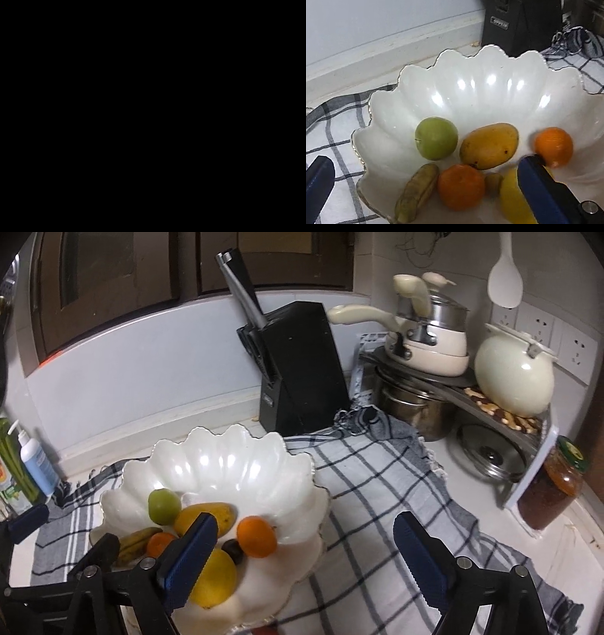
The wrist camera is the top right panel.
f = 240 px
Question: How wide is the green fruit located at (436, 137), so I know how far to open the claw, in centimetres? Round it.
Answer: 5 cm

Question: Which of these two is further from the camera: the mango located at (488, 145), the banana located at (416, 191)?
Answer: the mango

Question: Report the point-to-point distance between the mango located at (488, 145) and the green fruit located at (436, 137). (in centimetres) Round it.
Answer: 6 cm

